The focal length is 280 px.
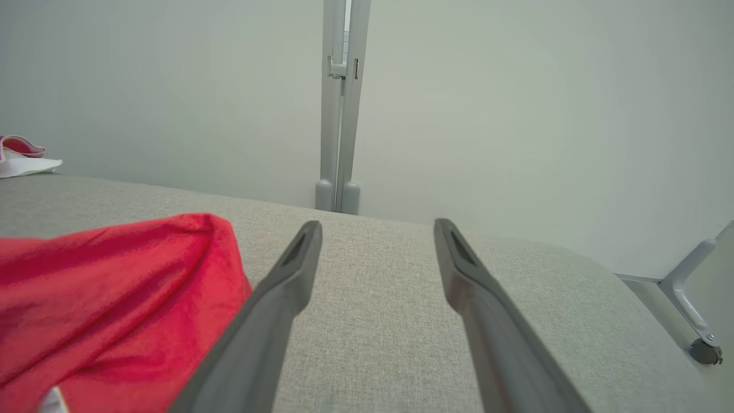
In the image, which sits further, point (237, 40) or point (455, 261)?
point (237, 40)

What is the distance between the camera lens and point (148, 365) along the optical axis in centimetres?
14.2

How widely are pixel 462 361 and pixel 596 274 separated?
25.7cm

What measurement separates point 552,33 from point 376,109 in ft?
1.10

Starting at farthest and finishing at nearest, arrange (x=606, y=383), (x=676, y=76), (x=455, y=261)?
(x=676, y=76) → (x=606, y=383) → (x=455, y=261)

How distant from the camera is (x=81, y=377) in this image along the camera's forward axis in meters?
0.13

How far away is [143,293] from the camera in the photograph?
15.8 cm

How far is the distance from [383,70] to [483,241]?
366 millimetres

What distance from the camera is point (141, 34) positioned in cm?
51.0

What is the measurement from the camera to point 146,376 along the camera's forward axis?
137 millimetres

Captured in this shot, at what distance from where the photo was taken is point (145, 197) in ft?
1.13

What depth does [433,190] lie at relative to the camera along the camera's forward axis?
0.68 metres

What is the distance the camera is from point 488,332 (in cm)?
6.5

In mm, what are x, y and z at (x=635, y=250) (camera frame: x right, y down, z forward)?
(717, 117, 731)

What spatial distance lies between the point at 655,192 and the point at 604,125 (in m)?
0.24

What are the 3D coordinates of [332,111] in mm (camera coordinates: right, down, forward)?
(-70, -194, 579)

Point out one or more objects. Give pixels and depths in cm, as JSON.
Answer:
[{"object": "red cloth", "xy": [104, 299], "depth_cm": 14.2}]

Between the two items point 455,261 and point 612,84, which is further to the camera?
point 612,84
